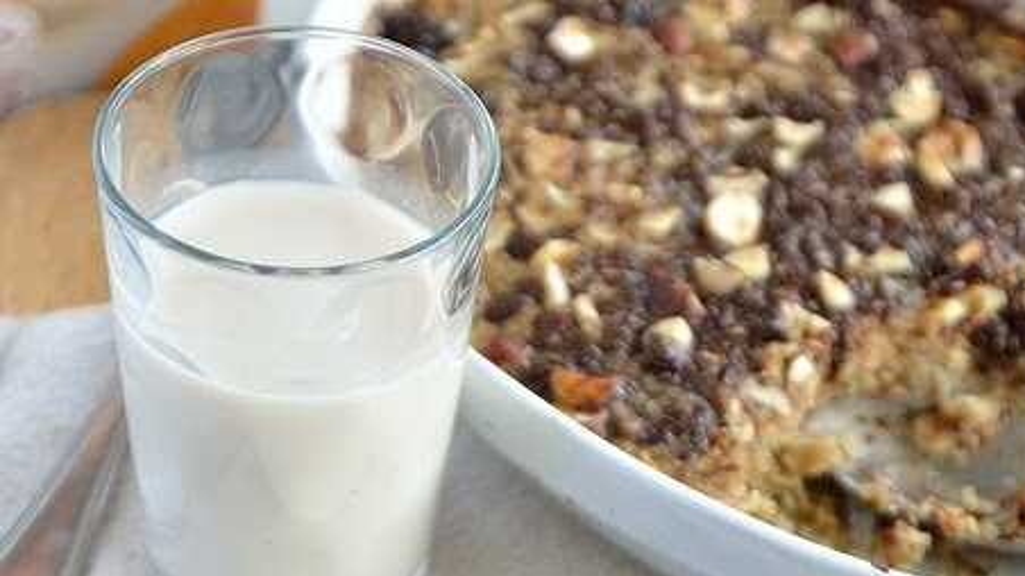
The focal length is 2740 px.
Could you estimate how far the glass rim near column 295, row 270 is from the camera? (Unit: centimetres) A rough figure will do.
About 44 centimetres.

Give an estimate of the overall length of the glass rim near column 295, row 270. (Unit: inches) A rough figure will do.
About 3 inches.

